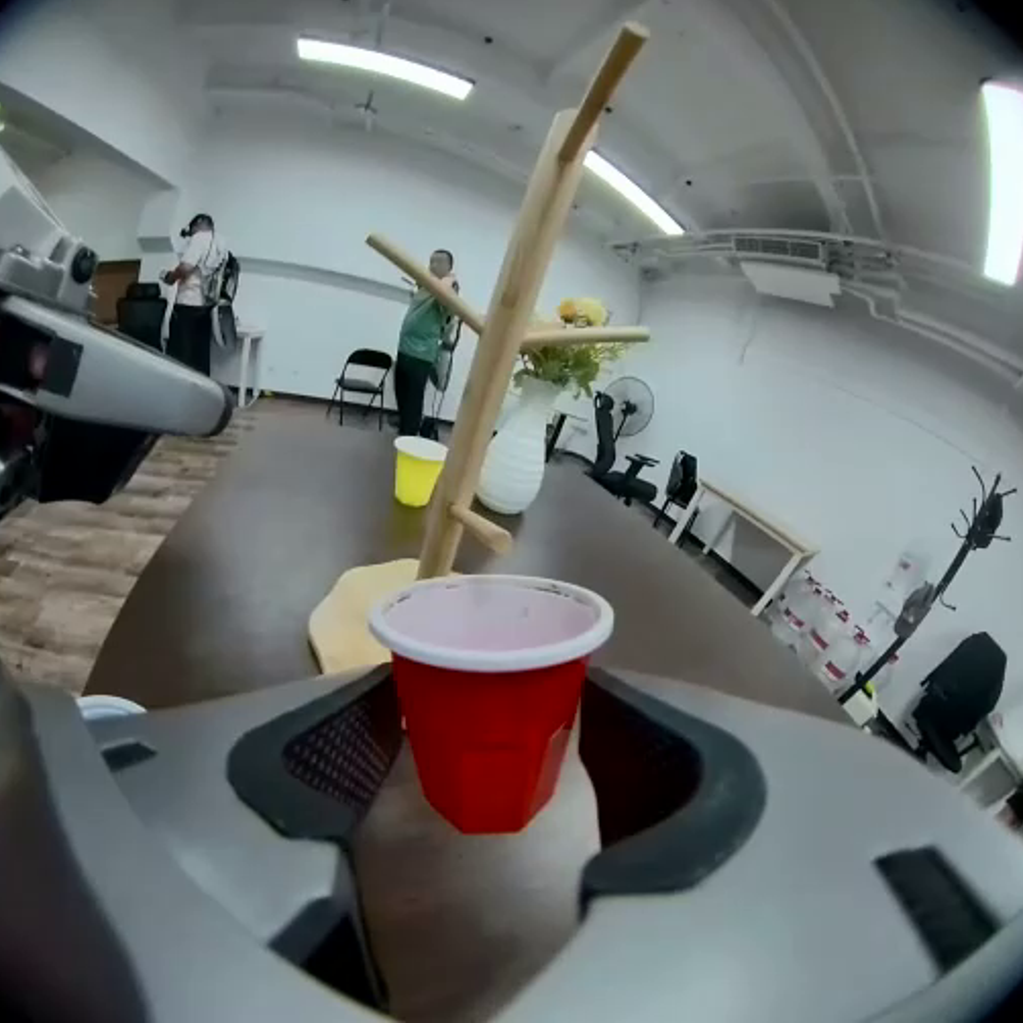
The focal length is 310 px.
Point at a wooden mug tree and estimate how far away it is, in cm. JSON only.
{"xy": [502, 325], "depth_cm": 12.2}
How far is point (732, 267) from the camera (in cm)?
242.5
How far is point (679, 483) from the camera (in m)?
2.580
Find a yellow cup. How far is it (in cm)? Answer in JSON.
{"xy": [418, 469], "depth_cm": 36.1}
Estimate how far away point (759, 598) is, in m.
2.272
